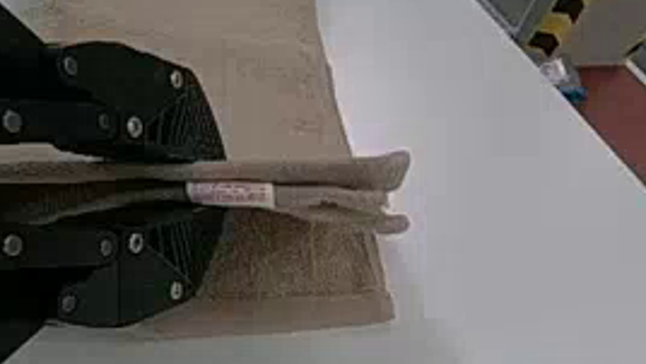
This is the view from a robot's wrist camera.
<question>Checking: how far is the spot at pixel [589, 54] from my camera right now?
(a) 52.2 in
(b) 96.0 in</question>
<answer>b</answer>
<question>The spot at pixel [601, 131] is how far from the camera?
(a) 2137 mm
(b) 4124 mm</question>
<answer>a</answer>
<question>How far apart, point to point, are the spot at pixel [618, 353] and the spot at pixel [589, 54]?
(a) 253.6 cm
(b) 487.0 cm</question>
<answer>a</answer>
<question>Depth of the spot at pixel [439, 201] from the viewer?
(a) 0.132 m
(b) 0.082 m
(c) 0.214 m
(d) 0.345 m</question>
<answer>d</answer>
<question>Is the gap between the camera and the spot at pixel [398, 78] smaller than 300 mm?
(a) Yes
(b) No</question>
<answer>b</answer>
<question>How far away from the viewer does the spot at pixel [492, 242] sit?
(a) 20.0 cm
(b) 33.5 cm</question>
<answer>b</answer>
